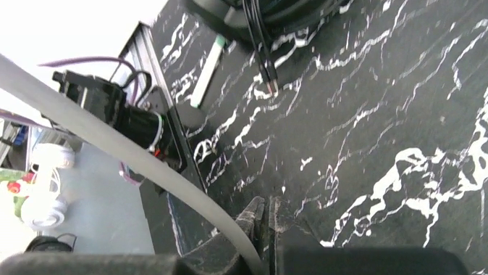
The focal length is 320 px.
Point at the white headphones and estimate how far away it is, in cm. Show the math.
Position in the image: (44, 206)
Endpoints: (39, 229), (56, 144)
Span in pixels = √((56 − 39)² + (229 − 144)²) = 87 px
Actual span ≈ 19.2 cm
Depth = focal length × actual span ÷ span in pixels = 320 × 19.2 ÷ 87 = 70.6 cm
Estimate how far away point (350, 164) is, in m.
0.275
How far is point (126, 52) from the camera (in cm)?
68.8
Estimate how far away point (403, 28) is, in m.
0.273
